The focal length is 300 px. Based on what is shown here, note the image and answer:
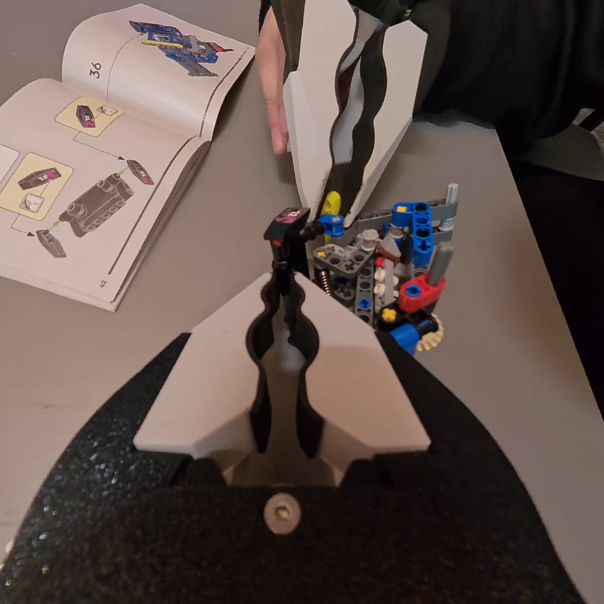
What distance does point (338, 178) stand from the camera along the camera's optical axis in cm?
22.4

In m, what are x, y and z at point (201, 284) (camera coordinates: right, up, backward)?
(-0.057, 0.010, -0.168)

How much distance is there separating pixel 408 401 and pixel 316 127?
123 millimetres

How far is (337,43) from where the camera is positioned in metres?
0.138

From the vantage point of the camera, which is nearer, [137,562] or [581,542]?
[137,562]

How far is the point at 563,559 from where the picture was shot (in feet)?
0.513

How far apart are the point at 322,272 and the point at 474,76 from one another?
9.58 inches

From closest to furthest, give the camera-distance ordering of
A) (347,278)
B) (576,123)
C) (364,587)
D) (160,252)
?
(364,587), (347,278), (160,252), (576,123)

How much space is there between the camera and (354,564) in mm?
45

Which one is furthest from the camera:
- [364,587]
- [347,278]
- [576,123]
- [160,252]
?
[576,123]

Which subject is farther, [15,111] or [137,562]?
[15,111]

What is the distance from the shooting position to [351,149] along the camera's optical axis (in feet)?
0.586

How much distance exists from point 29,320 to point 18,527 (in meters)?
0.085

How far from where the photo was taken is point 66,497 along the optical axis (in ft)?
0.173

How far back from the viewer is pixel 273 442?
0.144 meters

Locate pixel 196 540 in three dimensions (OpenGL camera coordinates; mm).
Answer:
(-16, -37, -46)

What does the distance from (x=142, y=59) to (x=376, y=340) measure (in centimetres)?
24.3

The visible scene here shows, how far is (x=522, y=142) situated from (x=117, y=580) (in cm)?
42.1

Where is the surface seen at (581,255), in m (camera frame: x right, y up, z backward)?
(0.204, 0.035, -0.235)

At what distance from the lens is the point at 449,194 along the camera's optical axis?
15.8cm

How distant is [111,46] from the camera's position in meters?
0.196

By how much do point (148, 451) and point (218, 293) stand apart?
4.48 inches

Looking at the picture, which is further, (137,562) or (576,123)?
(576,123)
